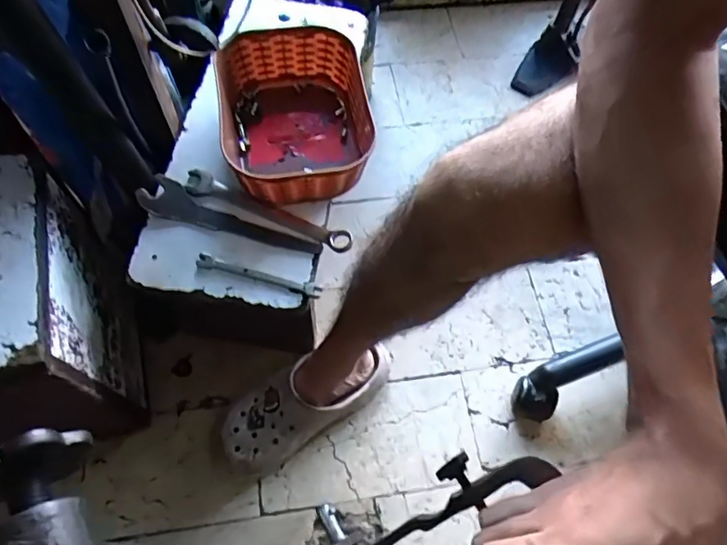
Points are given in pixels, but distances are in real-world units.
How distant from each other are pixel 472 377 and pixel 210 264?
418 millimetres

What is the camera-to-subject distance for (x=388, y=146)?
93.4 cm

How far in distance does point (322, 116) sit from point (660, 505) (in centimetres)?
51.2

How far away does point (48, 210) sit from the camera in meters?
0.531

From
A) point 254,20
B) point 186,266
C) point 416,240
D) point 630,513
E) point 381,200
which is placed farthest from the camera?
point 381,200

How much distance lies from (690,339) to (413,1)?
947mm

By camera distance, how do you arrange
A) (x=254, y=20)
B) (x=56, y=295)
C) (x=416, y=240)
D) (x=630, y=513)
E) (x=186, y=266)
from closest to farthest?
(x=630, y=513)
(x=416, y=240)
(x=56, y=295)
(x=186, y=266)
(x=254, y=20)

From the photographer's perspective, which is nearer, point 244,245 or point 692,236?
point 692,236

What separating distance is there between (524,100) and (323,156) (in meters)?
0.571

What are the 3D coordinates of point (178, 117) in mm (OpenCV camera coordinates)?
(-224, -187, 632)

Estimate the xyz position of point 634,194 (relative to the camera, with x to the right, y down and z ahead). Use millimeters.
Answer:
(140, -41, 270)

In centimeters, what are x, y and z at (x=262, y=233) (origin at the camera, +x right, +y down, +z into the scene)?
(-11.2, -4.3, 57.5)

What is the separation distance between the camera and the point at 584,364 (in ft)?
2.275

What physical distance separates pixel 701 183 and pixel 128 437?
0.704 meters

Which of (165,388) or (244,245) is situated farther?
(165,388)

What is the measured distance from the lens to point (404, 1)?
1.004m

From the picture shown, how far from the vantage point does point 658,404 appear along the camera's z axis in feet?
0.871

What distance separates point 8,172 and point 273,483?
0.474 m

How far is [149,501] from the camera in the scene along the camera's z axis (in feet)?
2.179

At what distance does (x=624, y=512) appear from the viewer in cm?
24.9

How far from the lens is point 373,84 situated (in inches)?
39.73

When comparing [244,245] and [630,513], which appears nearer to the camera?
[630,513]

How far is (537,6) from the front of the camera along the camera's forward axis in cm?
105.7
